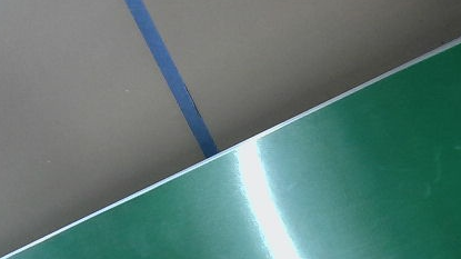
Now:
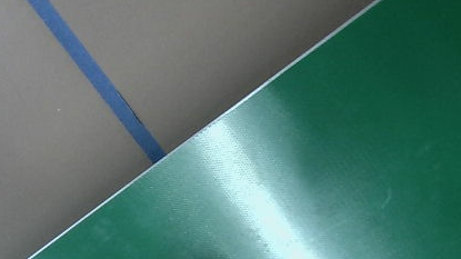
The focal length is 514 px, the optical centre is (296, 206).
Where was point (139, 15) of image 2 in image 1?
[217, 20]
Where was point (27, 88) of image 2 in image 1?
[102, 67]
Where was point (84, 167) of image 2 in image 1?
[139, 146]
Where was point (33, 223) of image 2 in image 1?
[81, 189]
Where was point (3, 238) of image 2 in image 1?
[50, 197]
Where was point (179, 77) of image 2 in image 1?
[242, 81]
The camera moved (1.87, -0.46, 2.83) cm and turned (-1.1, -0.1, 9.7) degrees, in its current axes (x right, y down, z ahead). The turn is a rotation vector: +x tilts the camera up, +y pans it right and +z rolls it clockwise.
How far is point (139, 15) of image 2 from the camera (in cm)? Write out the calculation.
In image 1: (217, 20)
Lens distortion: small
Corrected for the turn = (217, 20) rotated by (1.1, 0.1, -9.7) degrees = (186, 25)
Shift in x = 186 - 139 = 47 px
Pixels from centre = 186 - 296 = -110 px
Depth = (focal length × move right - pixels from centre × move ahead) / shift = (514 × 1.87 - (-110) × 2.83) / 47 = (961.18 - (-311.3)) / 47 = 1272.48 / 47 = 27.1 cm
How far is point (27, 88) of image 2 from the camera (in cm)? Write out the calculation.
In image 1: (102, 67)
Lens distortion: small
Corrected for the turn = (102, 67) rotated by (1.1, 0.1, -9.7) degrees = (81, 91)
Shift in x = 81 - 27 = 54 px
Pixels from centre = 81 - 296 = -215 px
Depth = (focal length × move right - pixels from centre × move ahead) / shift = (514 × 1.87 - (-215) × 2.83) / 54 = (961.18 - (-608.45)) / 54 = 1569.63 / 54 = 29.1 cm
